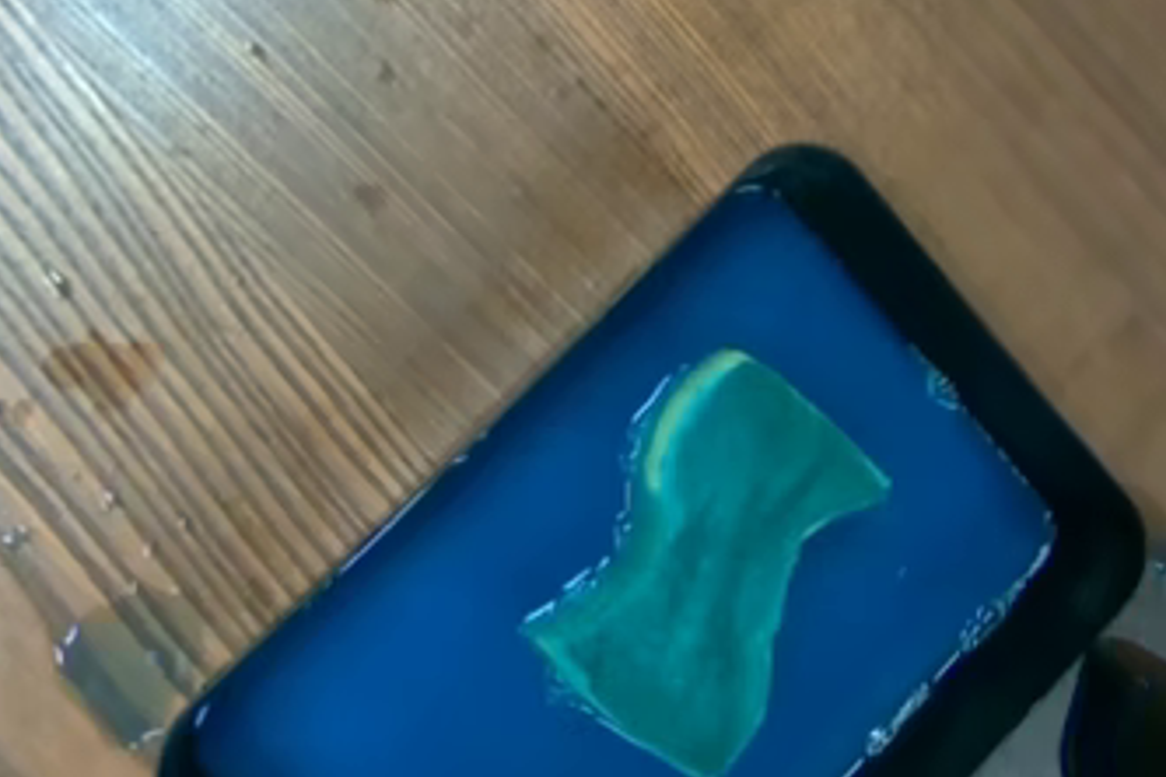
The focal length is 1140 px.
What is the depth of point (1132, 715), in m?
0.086
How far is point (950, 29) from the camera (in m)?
0.393
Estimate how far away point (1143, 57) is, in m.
0.408
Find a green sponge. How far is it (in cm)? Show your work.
Location: (660, 628)
Edges: (612, 726), (799, 398)
Apparent size = sqrt((799 - 612)^2 + (726 - 398)^2) = 378 px
True size: about 11.8 cm
Depth = focal length * true size / apparent size = 1140 * 11.8 / 378 = 35.6 cm
